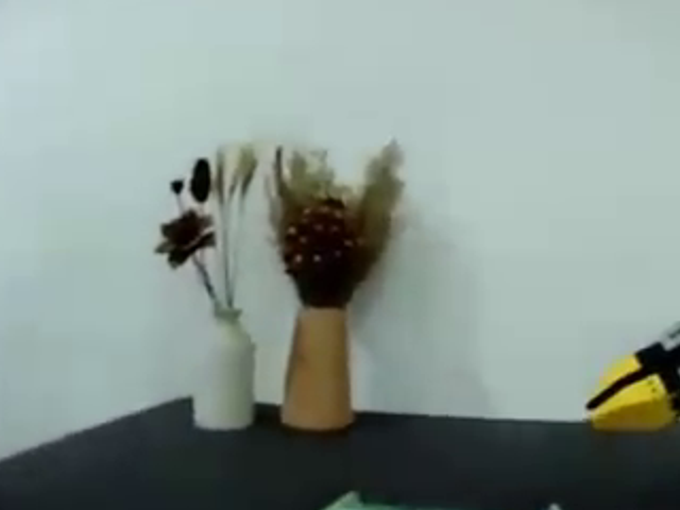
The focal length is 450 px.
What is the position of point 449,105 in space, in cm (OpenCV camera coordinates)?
(16.1, -24.5, 67.3)

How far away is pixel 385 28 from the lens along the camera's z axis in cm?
71.7

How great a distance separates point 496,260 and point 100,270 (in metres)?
0.676

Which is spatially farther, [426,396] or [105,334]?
[105,334]

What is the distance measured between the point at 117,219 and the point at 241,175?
14.83 inches

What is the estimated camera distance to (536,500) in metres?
0.273

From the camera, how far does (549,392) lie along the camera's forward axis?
0.579 m

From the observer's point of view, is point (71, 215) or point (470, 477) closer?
point (470, 477)

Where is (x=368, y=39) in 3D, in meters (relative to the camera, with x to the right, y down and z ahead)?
(0.031, -0.380, 0.718)

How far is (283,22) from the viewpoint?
2.474 feet

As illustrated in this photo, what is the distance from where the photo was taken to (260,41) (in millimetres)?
754

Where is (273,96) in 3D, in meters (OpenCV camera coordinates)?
(-0.122, -0.272, 0.727)

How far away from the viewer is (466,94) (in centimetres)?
67.1

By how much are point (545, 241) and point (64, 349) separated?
0.864 meters

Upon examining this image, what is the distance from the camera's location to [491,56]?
0.676 meters

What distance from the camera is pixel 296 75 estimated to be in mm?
727

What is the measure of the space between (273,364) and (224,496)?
38.0cm

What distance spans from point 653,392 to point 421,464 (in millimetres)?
231

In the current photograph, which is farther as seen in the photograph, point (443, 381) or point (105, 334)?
point (105, 334)

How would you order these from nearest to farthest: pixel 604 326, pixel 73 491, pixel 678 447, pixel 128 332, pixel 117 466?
pixel 73 491 → pixel 117 466 → pixel 678 447 → pixel 604 326 → pixel 128 332

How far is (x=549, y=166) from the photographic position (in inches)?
24.82

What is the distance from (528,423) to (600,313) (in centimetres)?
20.5

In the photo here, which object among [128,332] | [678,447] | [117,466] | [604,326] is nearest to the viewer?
[117,466]
